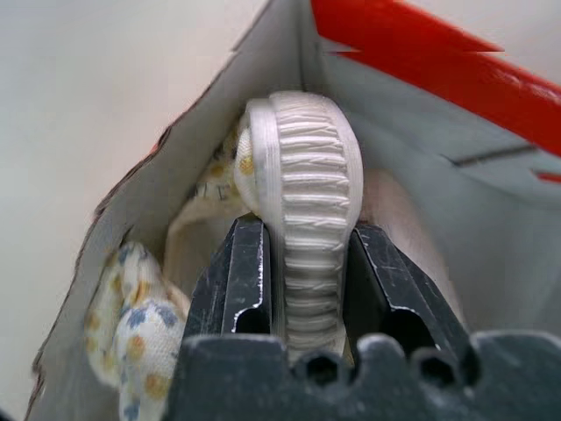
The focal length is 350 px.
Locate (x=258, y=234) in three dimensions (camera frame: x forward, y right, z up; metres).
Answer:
(0.078, -0.005, -0.006)

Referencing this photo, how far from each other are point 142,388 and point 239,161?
0.191 ft

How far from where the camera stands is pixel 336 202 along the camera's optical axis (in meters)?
0.08

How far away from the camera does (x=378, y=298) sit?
0.211 ft

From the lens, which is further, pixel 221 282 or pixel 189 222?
pixel 189 222

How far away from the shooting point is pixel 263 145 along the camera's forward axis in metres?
0.08

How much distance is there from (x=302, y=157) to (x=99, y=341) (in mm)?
88

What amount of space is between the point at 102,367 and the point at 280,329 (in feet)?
0.22

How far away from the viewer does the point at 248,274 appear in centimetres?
6.6

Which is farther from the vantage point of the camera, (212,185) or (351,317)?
(212,185)

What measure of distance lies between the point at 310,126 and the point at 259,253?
0.106 feet

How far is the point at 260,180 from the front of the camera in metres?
0.08

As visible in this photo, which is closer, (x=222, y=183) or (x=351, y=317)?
(x=351, y=317)

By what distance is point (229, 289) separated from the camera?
0.209ft

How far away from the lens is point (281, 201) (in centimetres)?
7.9

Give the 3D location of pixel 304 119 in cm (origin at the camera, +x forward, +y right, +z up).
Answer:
(8.4, 0.6, 2.2)

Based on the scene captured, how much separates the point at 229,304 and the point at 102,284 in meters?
0.07

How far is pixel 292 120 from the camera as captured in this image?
0.08 m

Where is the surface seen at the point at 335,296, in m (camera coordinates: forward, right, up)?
(0.082, 0.013, -0.020)

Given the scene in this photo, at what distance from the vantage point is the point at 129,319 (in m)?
0.09
